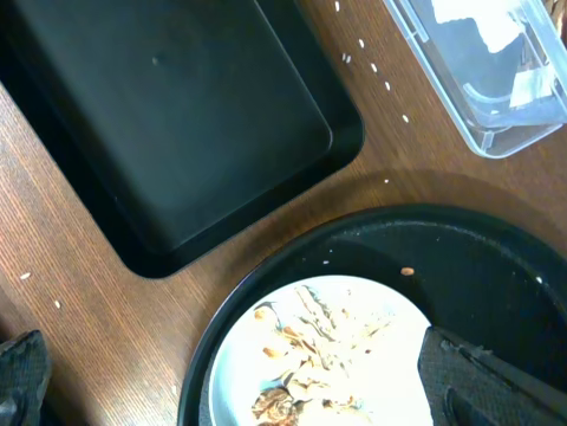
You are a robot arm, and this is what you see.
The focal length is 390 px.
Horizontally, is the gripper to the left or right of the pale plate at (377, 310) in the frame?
Left.
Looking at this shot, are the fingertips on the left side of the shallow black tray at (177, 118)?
No.
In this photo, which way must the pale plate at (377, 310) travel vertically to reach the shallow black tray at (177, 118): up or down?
Up.
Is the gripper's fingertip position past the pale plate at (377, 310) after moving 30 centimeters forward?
Yes.
